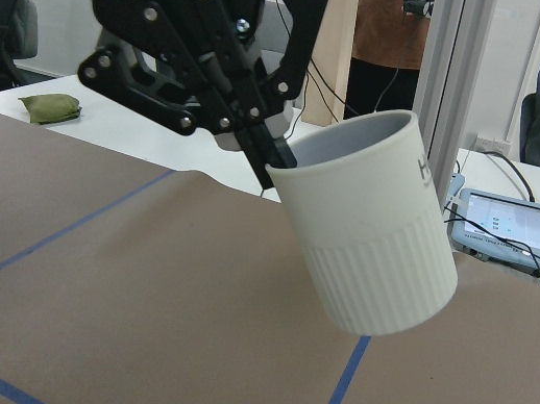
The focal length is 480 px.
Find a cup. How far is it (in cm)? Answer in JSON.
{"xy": [358, 195], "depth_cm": 21.2}
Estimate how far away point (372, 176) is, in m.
0.21
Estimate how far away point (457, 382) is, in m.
0.46
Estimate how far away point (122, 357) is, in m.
0.44
